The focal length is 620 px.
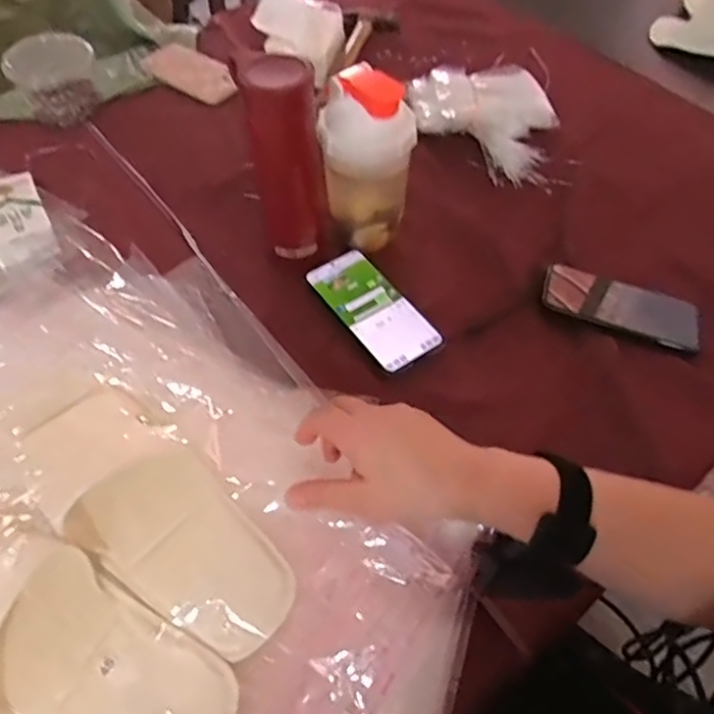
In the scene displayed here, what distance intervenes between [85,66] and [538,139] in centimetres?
66.1

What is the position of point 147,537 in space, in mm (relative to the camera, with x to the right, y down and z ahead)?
(-152, 131, 453)

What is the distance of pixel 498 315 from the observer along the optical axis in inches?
26.61

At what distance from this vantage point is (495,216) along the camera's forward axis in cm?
78.8

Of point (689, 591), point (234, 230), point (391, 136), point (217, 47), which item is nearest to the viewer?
point (689, 591)

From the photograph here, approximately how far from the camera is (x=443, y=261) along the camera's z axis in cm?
72.5

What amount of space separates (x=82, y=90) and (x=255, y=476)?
2.383ft

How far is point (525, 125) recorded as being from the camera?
2.890ft

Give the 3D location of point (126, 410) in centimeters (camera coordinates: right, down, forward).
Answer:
(-18.5, 4.3, 50.0)

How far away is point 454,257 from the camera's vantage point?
0.734 meters

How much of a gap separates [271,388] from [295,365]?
53 millimetres

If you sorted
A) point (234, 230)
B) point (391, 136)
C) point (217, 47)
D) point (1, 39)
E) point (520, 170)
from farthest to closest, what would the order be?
point (1, 39) > point (217, 47) > point (520, 170) > point (234, 230) > point (391, 136)

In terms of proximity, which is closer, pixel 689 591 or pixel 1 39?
pixel 689 591

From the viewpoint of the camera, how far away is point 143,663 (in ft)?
1.342

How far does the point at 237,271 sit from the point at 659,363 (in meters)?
0.454

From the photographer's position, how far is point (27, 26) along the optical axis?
3.904ft

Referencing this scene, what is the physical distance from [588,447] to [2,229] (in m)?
0.662

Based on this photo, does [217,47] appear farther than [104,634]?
Yes

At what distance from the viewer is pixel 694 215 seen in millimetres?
848

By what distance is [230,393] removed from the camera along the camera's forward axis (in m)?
0.554

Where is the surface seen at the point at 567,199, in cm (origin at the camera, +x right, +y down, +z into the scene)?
(28.8, -21.6, 85.6)

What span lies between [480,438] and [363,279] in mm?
219

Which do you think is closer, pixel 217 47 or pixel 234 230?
pixel 234 230
